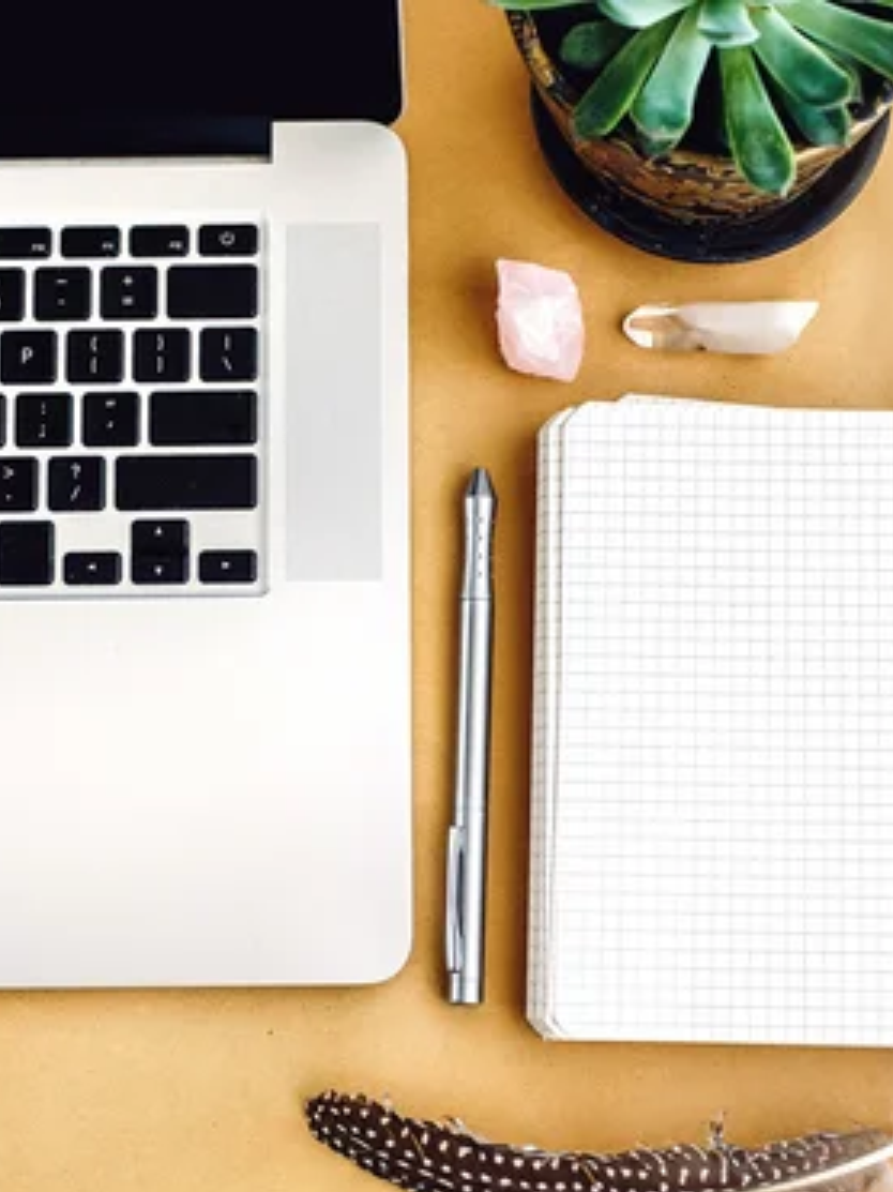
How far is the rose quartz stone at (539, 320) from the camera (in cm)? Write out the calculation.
Edges: (539, 263), (539, 379)
True size parallel to the image plane ≈ 4.6 cm
Apparent size = 379 − 263 = 116 px
Focal length ≈ 1690 px
Depth = focal length × true size / apparent size = 1690 × 4.6 / 116 = 67.0 cm
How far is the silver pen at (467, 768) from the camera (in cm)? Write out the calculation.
Edges: (477, 468), (464, 1005)
True size parallel to the image plane ≈ 21.1 cm
Apparent size = √((477 − 464)² + (1005 − 468)²) = 537 px
Depth = focal length × true size / apparent size = 1690 × 21.1 / 537 = 66.4 cm
